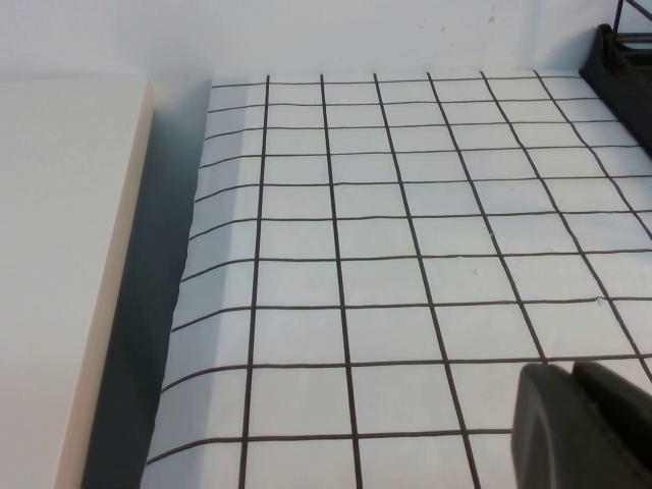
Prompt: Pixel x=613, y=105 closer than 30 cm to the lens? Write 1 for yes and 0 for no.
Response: 0

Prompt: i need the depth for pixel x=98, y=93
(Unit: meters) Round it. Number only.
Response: 0.55

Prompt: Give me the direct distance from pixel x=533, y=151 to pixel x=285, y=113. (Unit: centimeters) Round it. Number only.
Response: 21

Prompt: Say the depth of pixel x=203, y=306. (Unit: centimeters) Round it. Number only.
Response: 38

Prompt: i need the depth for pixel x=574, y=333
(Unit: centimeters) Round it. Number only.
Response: 37

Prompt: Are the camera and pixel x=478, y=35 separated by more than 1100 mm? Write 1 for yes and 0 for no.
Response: 0

